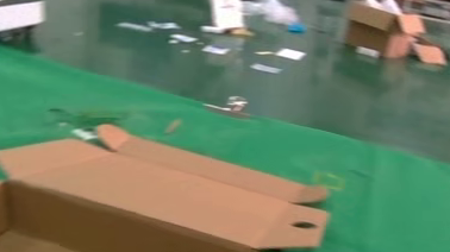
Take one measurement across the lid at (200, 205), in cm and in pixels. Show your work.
Real size ≈ 31.7 cm
Edges: (5, 150), (320, 240)
Size in the image = √((320 - 5)² + (240 - 150)²) = 328 px
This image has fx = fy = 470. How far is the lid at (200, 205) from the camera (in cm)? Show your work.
Distance = focal length · real size / size in the image = 470 · 31.7 / 328 = 45.4 cm
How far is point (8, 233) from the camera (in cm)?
41.6
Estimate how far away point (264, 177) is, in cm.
58.8
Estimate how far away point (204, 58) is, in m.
3.408
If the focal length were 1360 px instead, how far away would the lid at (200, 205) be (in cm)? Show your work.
Distance = focal length · real size / size in the image = 1360 · 31.7 / 328 = 131.4 cm
